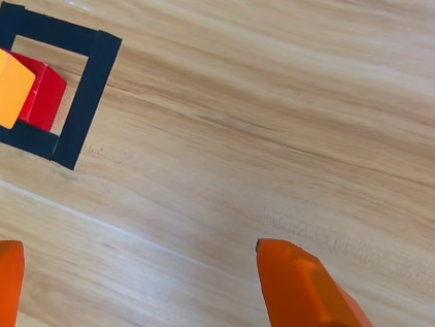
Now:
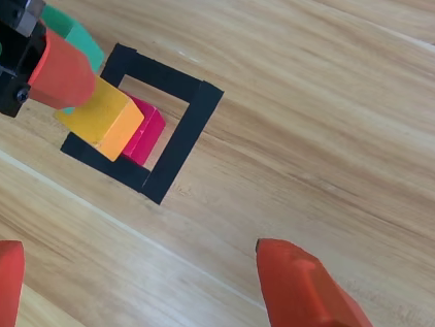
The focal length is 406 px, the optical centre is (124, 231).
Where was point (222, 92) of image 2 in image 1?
[120, 40]
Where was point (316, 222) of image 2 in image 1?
[234, 163]
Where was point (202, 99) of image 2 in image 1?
[101, 50]
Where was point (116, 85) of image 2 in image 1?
[7, 47]
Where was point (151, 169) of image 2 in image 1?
[58, 134]
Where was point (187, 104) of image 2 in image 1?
[86, 58]
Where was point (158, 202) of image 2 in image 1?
[71, 168]
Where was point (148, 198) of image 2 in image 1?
[61, 165]
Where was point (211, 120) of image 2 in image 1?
[113, 71]
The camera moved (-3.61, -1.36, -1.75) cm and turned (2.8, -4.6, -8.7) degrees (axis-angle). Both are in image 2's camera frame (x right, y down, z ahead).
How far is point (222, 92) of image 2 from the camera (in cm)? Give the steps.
In image 1: (120, 40)
Lens distortion: small
With the camera's turn undone = (120, 40) rotated by (-2.8, 4.6, 8.7) degrees = (179, 67)
Parallax in x = 179 − 222 = -43 px
Pixels from centre = 179 − 124 = 55 px
Depth = (focal length × move right − pixels from centre × move ahead) ÷ parallax = (406 × (-3.61) − 55 × (-1.75)) ÷ (-43) = (-1465.66 − (-96.25)) ÷ (-43) = -1369.41 ÷ (-43) = 31.8 cm
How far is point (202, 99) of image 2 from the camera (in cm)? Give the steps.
In image 1: (101, 50)
Lens distortion: small
With the camera's turn undone = (101, 50) rotated by (-2.8, 4.6, 8.7) degrees = (159, 74)
Parallax in x = 159 − 202 = -43 px
Pixels from centre = 159 − 124 = 35 px
Depth = (focal length × move right − pixels from centre × move ahead) ÷ parallax = (406 × (-3.61) − 35 × (-1.75)) ÷ (-43) = (-1465.66 − (-61.25)) ÷ (-43) = -1404.41 ÷ (-43) = 32.7 cm
